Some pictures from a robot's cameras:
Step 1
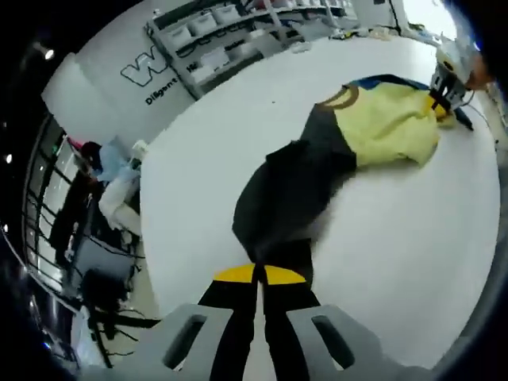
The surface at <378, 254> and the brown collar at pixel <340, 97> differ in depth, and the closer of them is the surface at <378, 254>.
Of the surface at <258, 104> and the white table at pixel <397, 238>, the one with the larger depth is the surface at <258, 104>.
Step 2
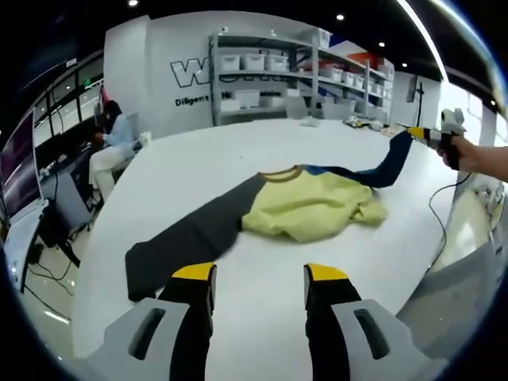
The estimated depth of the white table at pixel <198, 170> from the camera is 50.3 cm.
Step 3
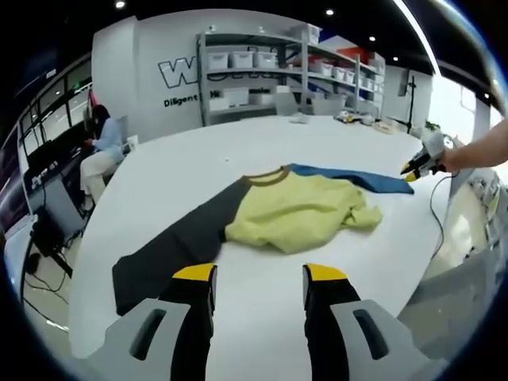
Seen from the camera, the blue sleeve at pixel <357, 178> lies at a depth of 41.5 cm.
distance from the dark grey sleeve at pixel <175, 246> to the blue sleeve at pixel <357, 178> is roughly 47.4 cm
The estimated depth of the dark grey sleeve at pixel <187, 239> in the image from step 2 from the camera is 27.7 cm.
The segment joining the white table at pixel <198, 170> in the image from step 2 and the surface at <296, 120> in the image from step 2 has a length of 94.4 cm.
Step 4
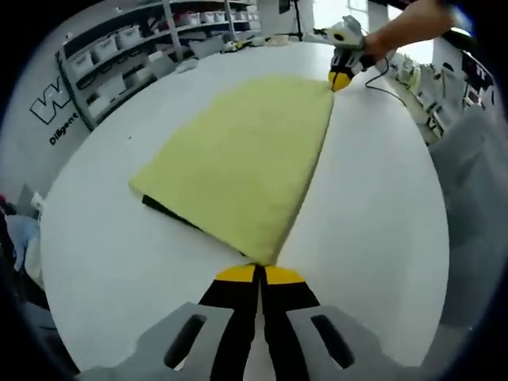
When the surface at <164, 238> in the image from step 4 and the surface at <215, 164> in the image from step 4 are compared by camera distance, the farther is the surface at <215, 164> in the image from step 4.
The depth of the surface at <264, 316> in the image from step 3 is 17.2 cm.
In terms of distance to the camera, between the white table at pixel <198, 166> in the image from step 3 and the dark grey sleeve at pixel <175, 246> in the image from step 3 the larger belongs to the white table.
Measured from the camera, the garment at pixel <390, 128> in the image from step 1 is 18.1 cm away.
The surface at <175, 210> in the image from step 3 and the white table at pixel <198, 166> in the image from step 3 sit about 20.9 cm from each other.
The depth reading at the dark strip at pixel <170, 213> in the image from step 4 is 15.7 cm.
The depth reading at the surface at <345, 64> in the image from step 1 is 41.6 cm.
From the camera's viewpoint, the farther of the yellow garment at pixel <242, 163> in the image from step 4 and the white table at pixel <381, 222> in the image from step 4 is the yellow garment.
